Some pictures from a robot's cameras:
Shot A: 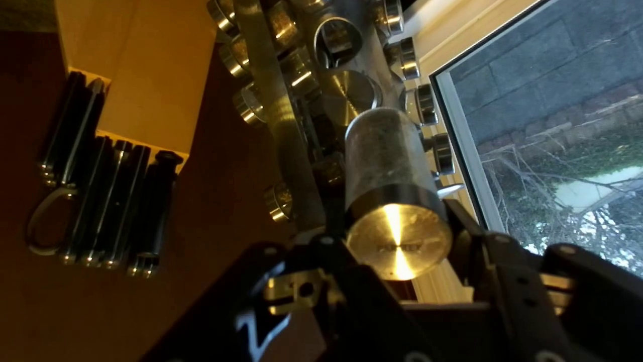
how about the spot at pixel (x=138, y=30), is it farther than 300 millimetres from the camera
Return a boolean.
True

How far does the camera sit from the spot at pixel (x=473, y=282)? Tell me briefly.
134 millimetres, roughly.

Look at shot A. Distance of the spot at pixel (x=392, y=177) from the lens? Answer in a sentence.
It's 148 millimetres away.

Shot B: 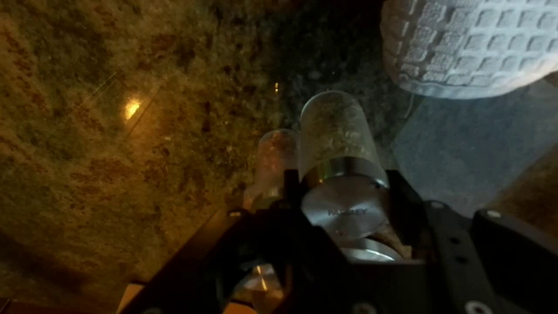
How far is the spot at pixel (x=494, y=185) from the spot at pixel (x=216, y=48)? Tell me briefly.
About 286 millimetres.

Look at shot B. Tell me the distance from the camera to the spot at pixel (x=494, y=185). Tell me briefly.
Approximately 312 millimetres.

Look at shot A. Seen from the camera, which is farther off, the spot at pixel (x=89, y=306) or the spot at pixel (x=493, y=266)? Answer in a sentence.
The spot at pixel (x=89, y=306) is more distant.

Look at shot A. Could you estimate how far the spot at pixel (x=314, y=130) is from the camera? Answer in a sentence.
I'd say 358 millimetres.

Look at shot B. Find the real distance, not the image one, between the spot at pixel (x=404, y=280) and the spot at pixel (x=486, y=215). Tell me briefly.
Straight line: 52 millimetres.

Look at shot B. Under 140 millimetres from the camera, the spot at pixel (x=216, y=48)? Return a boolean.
False

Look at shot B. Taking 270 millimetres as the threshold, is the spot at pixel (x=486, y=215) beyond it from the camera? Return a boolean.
False

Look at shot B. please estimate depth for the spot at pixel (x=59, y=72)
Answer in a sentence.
The depth is 242 millimetres.

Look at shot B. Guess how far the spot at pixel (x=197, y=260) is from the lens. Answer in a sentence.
It's about 95 millimetres away.

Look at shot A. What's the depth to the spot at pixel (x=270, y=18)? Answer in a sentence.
The depth is 341 millimetres.

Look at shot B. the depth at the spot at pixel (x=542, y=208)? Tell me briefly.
Estimated at 332 millimetres.

